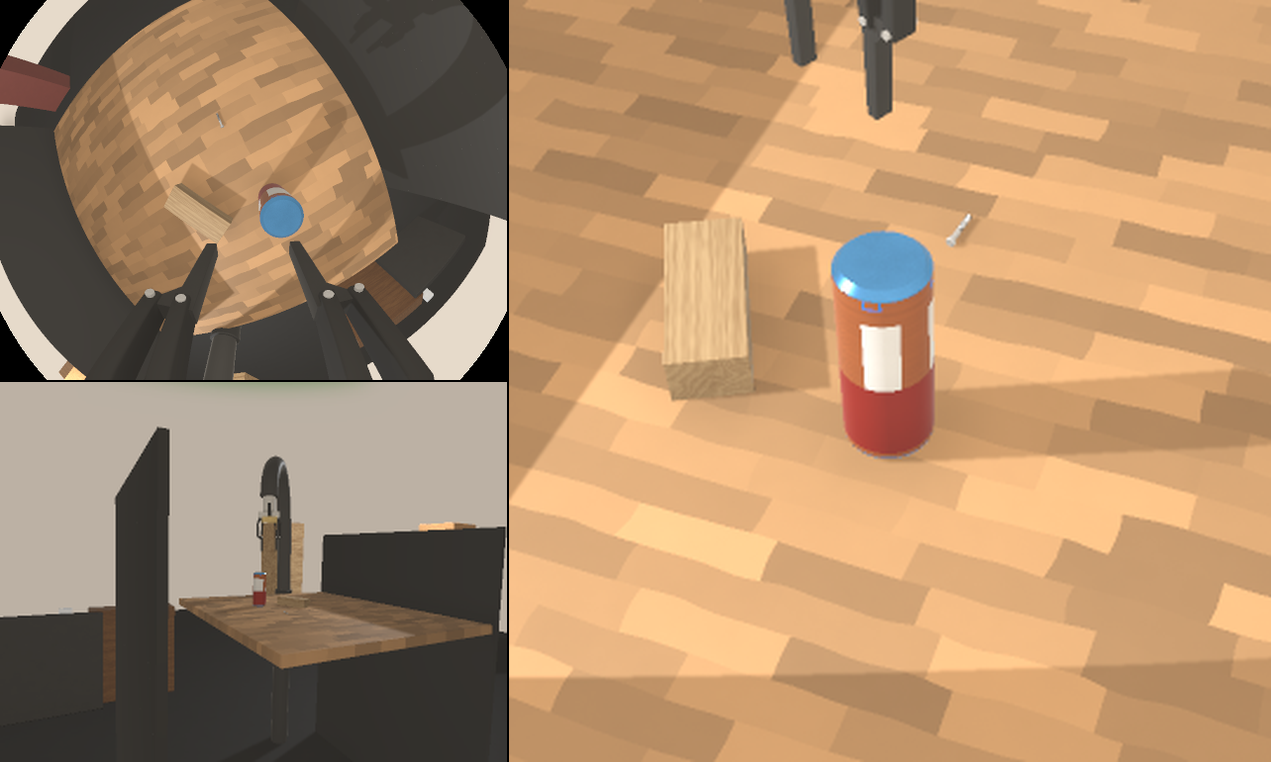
- How far back is the block at (198, 212) relative to the can at (279, 211), as seen by the camera?
- 10.6 centimetres
- Is the spot at pixel (302, 193) or the spot at pixel (403, 227) the nearer one?
- the spot at pixel (302, 193)
- Please tell me the depth of the spot at pixel (300, 156) as seen from the camera.
- 31.9 centimetres
- I need to know: is the spot at pixel (387, 68) over 10 centimetres from the camera?
- yes
- Let me know the depth of the spot at pixel (174, 51).
- 28.3 centimetres
